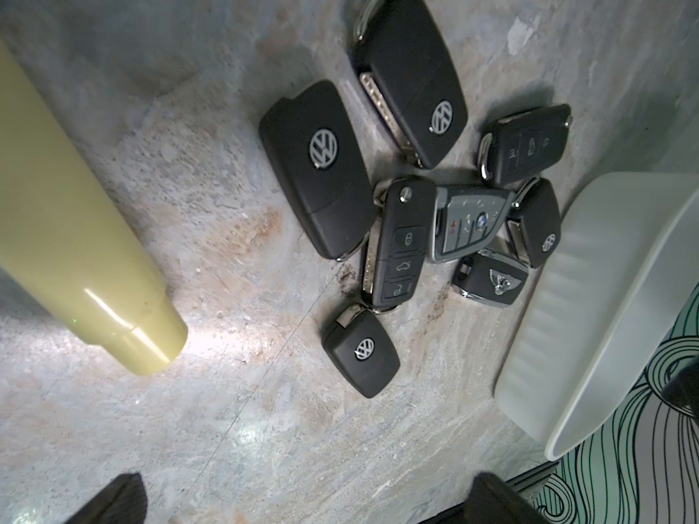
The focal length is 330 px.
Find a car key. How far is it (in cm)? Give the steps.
Location: (307, 136)
Opposite edges: (293, 99), (353, 252)
Size in the image = √((353 - 293)² + (252 - 99)²) = 164 px
True size ≈ 6.3 cm
Depth = focal length · true size / size in the image = 330 · 6.3 / 164 = 12.7 cm
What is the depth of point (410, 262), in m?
0.170
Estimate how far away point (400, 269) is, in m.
0.169
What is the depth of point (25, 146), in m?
0.074
